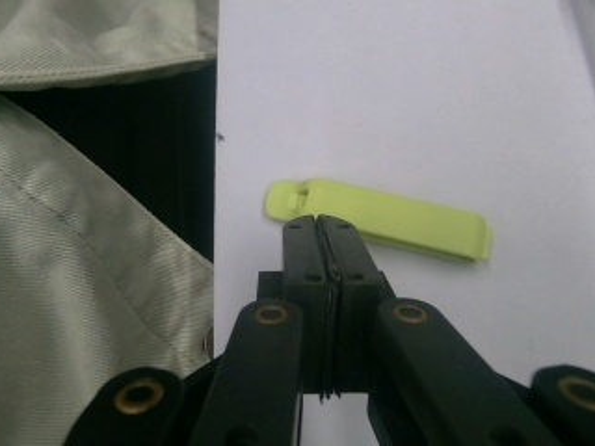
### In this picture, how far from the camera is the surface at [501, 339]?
119 mm

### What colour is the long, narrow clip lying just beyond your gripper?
The clip is yellow-green.

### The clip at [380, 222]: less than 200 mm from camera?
yes

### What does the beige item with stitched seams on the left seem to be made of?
It seems to be made of woven fabric.

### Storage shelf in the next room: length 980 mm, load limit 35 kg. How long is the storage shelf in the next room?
The storage shelf is 980 mm long.

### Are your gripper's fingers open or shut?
They are shut, with their tips together.

